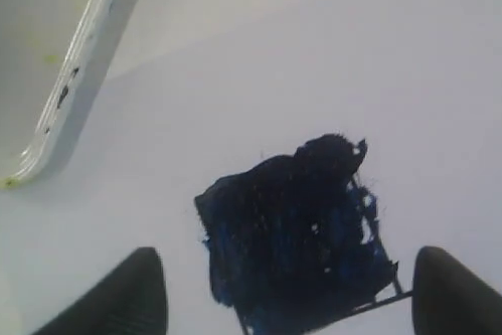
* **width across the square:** 9.3 centimetres.
